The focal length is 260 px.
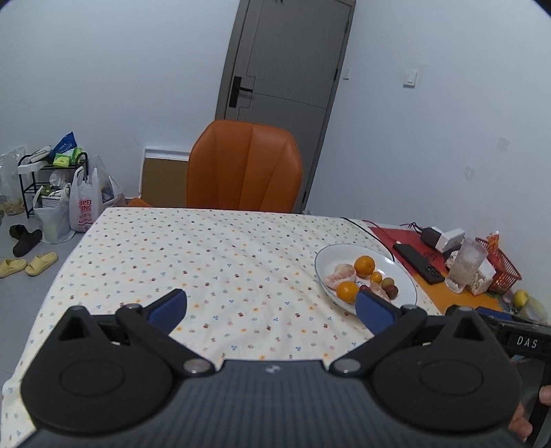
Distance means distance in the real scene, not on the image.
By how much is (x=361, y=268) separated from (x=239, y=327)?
267mm

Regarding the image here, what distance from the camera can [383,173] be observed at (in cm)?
133.9

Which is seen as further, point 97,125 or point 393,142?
point 97,125

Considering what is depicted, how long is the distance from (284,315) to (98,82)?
6.588 feet

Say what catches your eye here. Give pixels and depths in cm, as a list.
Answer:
- dotted tablecloth [214,262]: 44.9 cm

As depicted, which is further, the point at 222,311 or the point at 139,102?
the point at 139,102

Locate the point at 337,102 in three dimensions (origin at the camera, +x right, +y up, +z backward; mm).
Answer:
(513, 1003, -1793)

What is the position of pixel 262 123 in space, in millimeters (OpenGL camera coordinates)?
(-73, 815, -1838)

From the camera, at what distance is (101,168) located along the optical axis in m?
1.48

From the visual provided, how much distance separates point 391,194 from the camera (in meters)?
1.27

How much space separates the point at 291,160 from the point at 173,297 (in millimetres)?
990

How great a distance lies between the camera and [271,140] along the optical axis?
1065mm

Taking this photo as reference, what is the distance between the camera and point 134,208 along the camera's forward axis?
55.1cm

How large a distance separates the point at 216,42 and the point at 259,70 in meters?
0.39

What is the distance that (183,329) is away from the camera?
310 mm

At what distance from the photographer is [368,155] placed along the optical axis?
57.66 inches

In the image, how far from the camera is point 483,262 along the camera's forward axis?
0.53m

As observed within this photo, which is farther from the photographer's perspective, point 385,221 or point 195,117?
point 195,117
